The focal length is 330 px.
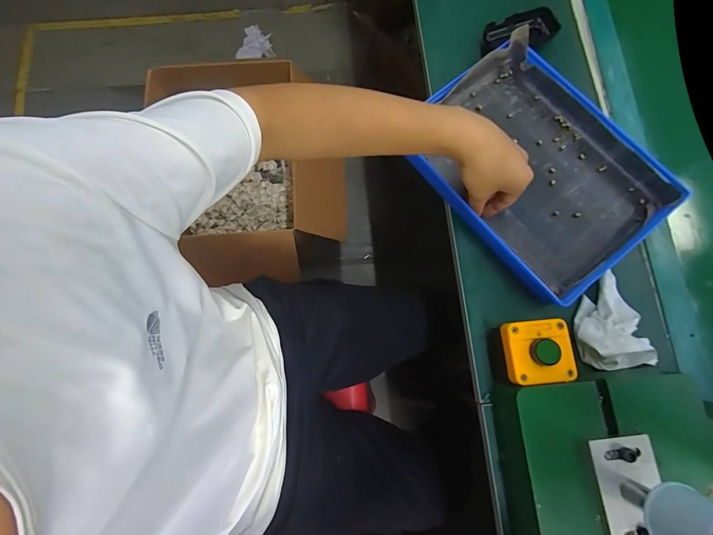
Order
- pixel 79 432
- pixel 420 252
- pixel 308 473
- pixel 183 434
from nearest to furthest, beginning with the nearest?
pixel 79 432 → pixel 183 434 → pixel 308 473 → pixel 420 252

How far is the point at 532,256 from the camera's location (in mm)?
442

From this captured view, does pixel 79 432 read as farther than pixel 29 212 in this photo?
Yes

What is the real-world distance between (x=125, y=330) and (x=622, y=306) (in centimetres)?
53.1

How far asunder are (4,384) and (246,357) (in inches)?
11.88

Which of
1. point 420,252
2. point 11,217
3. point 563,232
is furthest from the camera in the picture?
point 420,252

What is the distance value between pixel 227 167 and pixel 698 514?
46.7cm

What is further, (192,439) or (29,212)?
(192,439)

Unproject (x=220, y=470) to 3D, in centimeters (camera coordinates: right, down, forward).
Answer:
(-14.1, 20.9, 34.3)

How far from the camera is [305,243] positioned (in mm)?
1121

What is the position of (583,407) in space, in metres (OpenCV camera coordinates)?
(0.236, 0.146, 0.346)

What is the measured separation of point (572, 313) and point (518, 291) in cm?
7.2

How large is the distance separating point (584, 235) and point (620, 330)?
5.08 inches

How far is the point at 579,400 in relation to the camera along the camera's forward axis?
0.348 m

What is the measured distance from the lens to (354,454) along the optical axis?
56.4 centimetres

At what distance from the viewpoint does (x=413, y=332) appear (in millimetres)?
575

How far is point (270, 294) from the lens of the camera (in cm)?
58.3

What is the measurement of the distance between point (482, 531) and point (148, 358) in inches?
41.25

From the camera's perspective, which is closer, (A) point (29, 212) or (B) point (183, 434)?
(A) point (29, 212)

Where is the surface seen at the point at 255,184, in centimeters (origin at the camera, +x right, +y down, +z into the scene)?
(-37.2, -30.4, 122.6)

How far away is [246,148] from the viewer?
31.7cm

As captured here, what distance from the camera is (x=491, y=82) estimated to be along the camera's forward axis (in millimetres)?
509

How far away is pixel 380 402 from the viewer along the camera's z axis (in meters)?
1.082
